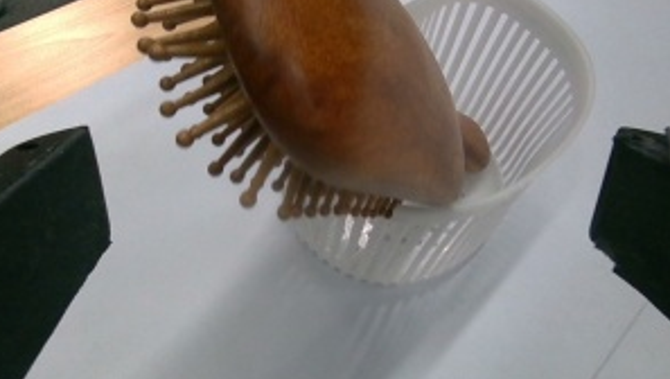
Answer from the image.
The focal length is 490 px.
pixel x=596, y=122 vs the white basket at x=526, y=66, which is further away -> pixel x=596, y=122
Does pixel x=323, y=375 or pixel x=580, y=183 sit farther from the camera? -> pixel x=580, y=183
Is it pixel x=41, y=68 or pixel x=240, y=310 that's closer to the camera? -> pixel x=240, y=310
How far from the camera would you say pixel x=400, y=156 is (m)? -> around 0.105 metres
Pixel x=400, y=156 is how far from pixel x=580, y=183 (m)? -> around 0.232 metres
Guess how far pixel x=522, y=55 is from the lens. Answer in m. -> around 0.241 metres
